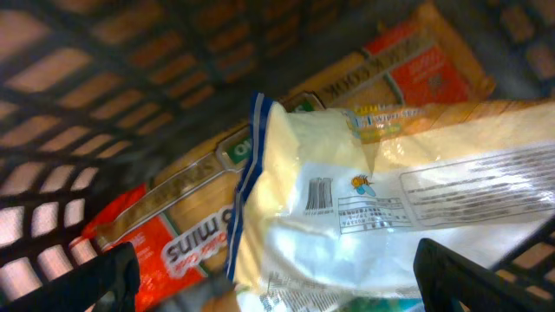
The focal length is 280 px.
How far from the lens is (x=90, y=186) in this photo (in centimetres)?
20.3

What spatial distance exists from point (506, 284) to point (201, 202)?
0.16 m

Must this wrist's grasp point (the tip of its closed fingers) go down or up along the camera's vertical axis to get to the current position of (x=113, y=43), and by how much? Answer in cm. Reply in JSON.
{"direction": "up", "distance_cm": 8.1}

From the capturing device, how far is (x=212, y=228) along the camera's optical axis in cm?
18.9

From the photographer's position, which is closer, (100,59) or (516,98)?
(100,59)

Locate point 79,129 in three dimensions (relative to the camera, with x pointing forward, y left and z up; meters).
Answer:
(0.151, 0.108, 0.015)

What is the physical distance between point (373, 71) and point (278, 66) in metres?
0.07

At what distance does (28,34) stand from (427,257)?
14.9cm

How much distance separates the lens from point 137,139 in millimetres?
200

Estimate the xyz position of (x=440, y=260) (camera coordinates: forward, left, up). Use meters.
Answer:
(0.081, -0.047, -0.030)

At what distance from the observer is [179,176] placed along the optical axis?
18.9 cm

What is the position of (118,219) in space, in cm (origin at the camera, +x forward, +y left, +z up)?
(18.3, 10.5, -4.1)

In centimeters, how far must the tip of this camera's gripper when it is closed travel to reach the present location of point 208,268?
11.4

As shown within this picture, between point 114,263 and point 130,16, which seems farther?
point 130,16

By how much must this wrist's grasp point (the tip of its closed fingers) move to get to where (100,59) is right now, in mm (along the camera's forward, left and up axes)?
(24, 75, 75)

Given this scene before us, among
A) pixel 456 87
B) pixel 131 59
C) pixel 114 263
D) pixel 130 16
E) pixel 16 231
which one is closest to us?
pixel 114 263

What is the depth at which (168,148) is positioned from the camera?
0.22 metres

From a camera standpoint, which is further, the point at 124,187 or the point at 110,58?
the point at 124,187

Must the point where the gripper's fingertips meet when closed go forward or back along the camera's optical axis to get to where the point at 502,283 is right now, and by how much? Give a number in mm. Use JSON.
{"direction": "back", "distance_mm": 31}

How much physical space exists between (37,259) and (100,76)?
13.4 cm

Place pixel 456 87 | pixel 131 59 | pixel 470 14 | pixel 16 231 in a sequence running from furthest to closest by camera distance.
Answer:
pixel 470 14 > pixel 456 87 > pixel 16 231 > pixel 131 59

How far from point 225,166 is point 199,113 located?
53 mm

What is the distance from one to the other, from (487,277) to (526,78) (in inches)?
9.78

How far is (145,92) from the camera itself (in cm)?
15.8

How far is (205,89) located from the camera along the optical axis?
0.20 m

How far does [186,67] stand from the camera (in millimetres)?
160

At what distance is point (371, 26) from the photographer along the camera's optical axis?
223 mm
